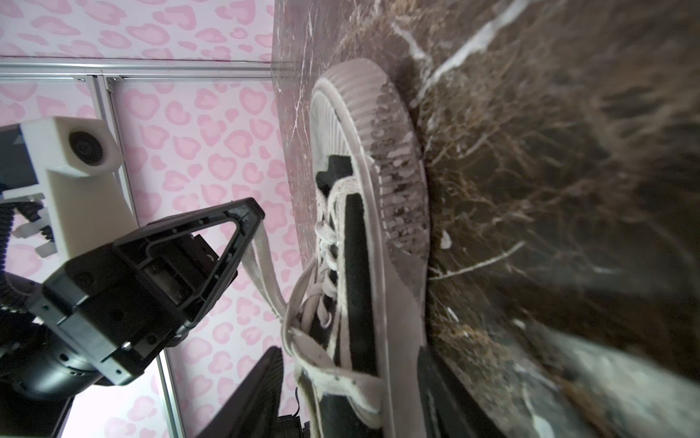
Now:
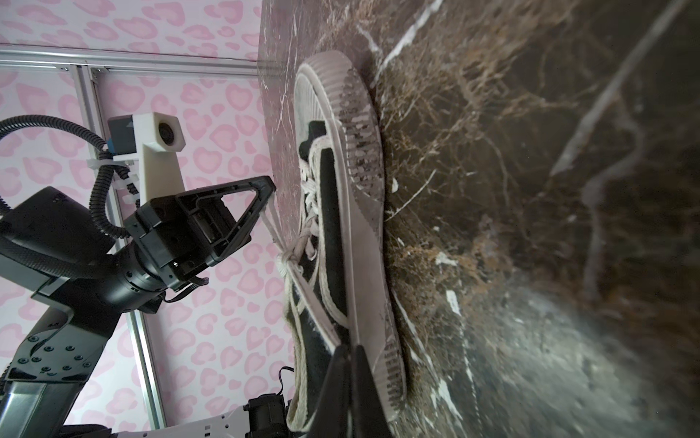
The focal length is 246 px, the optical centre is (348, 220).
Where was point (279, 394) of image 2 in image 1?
[295, 416]
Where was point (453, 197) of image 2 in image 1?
[560, 294]
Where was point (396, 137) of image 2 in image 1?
[450, 178]
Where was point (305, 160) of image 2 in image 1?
[323, 194]
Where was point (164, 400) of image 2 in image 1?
[182, 408]
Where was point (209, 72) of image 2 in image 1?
[222, 76]
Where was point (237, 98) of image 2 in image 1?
[251, 101]
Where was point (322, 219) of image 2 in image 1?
[348, 287]
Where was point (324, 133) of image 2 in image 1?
[350, 172]
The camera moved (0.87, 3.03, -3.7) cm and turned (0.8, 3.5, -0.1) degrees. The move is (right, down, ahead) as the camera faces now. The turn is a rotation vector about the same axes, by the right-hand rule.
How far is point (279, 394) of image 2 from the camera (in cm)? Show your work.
Same point in image 1: (295, 416)
Lens distortion: small, but non-square pixels can throw off triangulation
Depth by eye ≈ 50.2 cm
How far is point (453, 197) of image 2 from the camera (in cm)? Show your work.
Same point in image 1: (560, 294)
Lens distortion: small
Without the rotation = (560, 294) rotated by (-0.8, -3.5, 0.1) degrees = (536, 294)
Shift in y = 294 − 197 = 97 px
Pixels from centre = 294 − 220 = 74 px
Depth = (focal length × move down − pixels from centre × move ahead) ÷ shift = (246 × 3.03 − 74 × (-3.7)) ÷ 97 = (745.38 − (-273.8)) ÷ 97 = 1019.18 ÷ 97 = 10.5 cm
